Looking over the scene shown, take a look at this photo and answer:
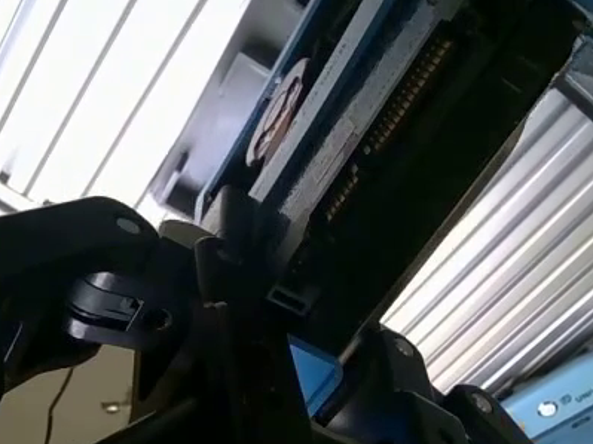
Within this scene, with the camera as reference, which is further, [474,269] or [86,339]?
[474,269]

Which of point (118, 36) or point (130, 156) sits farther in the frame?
point (130, 156)

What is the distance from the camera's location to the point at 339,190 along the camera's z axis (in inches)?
4.48

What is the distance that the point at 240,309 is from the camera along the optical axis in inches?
3.91

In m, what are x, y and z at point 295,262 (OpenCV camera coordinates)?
(0.000, 0.008, 0.116)

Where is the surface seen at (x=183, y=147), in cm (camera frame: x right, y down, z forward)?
(-8.7, -5.7, 45.5)

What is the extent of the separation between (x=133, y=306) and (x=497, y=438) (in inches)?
2.75

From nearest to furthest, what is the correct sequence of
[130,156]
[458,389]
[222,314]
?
[222,314], [458,389], [130,156]

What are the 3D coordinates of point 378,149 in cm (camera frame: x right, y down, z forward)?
(1.5, -1.3, 11.2)

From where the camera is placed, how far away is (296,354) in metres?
0.115

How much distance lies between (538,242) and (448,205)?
42.3cm

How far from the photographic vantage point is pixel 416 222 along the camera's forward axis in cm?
11.4

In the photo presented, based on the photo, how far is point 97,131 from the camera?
1.487 ft

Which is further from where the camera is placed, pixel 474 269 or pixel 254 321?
pixel 474 269

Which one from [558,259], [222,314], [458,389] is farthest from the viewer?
[558,259]

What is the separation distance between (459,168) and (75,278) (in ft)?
0.234

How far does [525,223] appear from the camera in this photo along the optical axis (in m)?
0.492

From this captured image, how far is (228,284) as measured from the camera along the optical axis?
0.107 metres

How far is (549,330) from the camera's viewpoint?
0.534 metres

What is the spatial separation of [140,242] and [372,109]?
50 millimetres

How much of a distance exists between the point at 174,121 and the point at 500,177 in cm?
25.7

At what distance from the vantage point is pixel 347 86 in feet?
0.447

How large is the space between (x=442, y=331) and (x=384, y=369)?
1.446ft
